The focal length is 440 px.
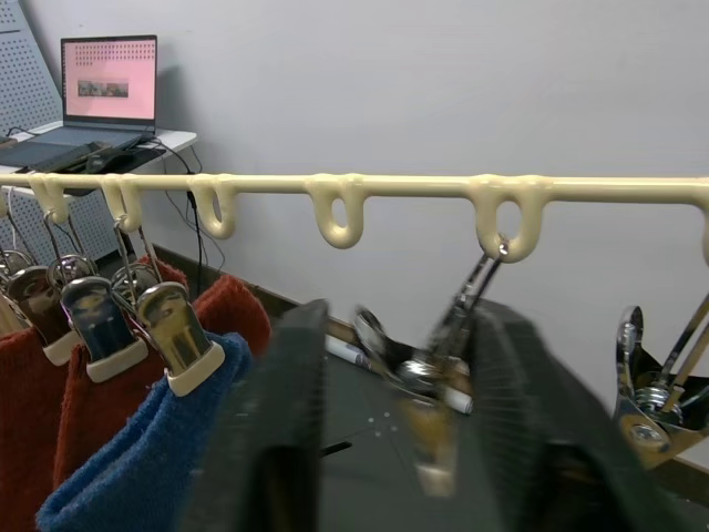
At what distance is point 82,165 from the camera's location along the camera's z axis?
37.34 inches

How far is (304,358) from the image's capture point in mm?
76

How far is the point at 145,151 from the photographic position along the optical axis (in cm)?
99.8

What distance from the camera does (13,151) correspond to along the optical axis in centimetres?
101.2

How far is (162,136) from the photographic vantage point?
1.069m

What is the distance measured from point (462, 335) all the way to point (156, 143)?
1100 millimetres

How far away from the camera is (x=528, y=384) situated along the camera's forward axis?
0.232 feet

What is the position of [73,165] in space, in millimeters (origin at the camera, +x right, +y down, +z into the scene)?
(-620, -219, 942)

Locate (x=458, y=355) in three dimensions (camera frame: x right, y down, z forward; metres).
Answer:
(0.023, 0.020, 0.097)

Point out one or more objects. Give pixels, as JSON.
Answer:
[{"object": "metal clip", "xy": [439, 382]}]

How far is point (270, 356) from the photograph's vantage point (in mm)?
79

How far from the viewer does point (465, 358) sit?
0.095m
